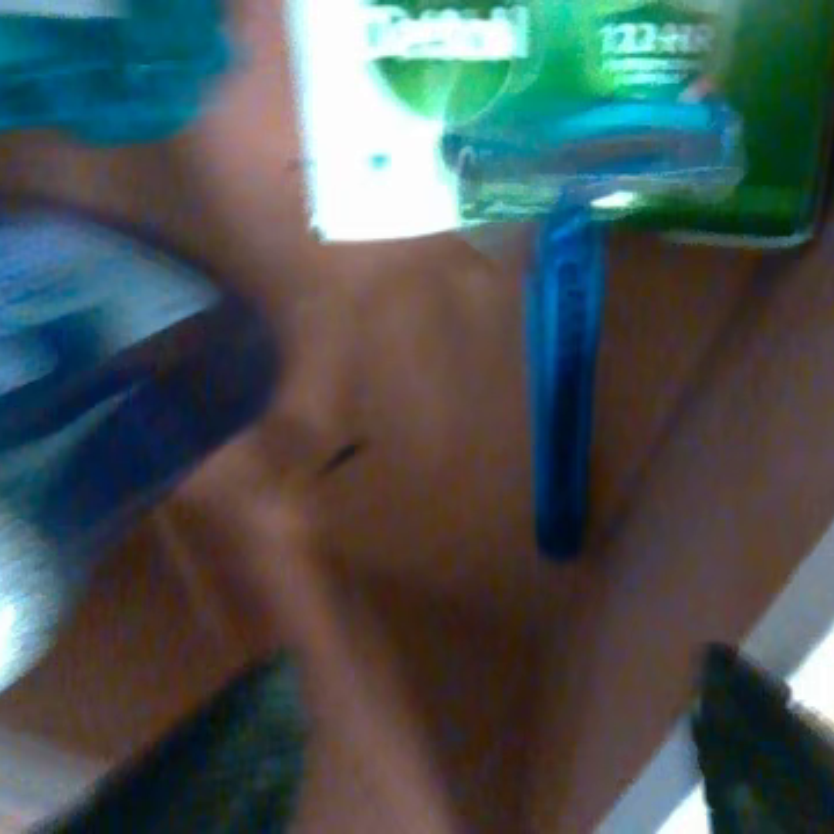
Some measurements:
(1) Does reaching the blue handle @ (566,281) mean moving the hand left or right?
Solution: right
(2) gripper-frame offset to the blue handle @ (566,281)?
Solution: right: 0.5 in, up: 1.3 in and forward: 2.8 in
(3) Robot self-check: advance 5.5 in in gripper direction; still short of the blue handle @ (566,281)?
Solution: no
